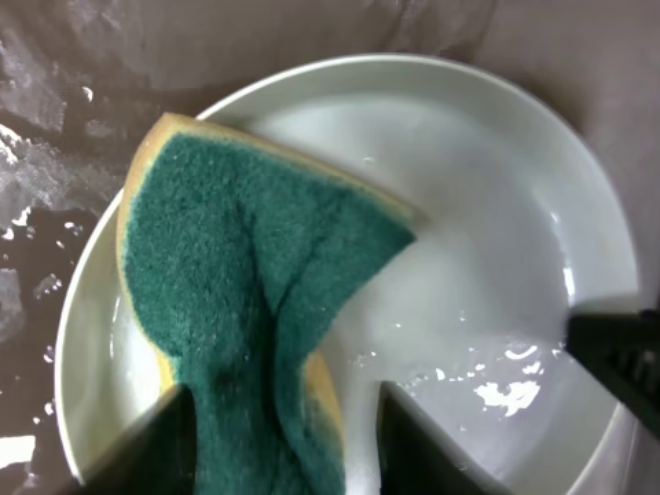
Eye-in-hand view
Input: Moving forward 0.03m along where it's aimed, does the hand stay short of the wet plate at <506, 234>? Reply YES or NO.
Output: YES
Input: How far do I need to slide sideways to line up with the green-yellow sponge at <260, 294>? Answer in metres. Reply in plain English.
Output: The lateral move that lines the hand up with the green-yellow sponge at <260, 294> is 0.006m to the left.
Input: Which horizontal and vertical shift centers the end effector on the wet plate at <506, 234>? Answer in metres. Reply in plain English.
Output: The alignment correction needed for the wet plate at <506, 234> in the gripper frame is 0.079m to the right and 0.007m up.
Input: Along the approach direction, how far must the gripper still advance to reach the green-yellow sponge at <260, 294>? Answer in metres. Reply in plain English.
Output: The forward distance from the fingertips along the tool axis to the green-yellow sponge at <260, 294> is 0.031m.
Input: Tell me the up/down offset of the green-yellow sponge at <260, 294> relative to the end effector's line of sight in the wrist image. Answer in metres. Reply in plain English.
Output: Looking through the wrist camera, the vertical separation between the gripper's forward line and the green-yellow sponge at <260, 294> is 0.009m up.
